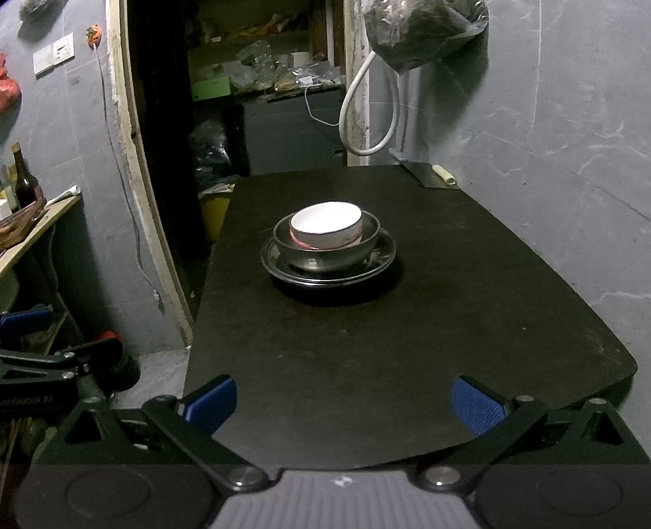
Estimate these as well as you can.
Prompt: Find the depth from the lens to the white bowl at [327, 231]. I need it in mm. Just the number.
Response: 365

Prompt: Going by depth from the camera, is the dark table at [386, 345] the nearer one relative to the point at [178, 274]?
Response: yes

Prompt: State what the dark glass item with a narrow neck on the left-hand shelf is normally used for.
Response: It is a bottle, normally used for holding and pouring liquids.

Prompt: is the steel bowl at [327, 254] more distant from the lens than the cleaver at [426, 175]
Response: no

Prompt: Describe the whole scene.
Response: A dark table with a rounded edge stands against a grey tiled wall, with a white bowl stacked in metal dishes on it and a flat-bladed tool with a pale handle near the far edge. Behind it, a doorway opens onto a cluttered area with plastic bags, and a wooden shelf with bottles is on the left. Black gripper fingers with blue pads reach in from the bottom.

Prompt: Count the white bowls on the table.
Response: One

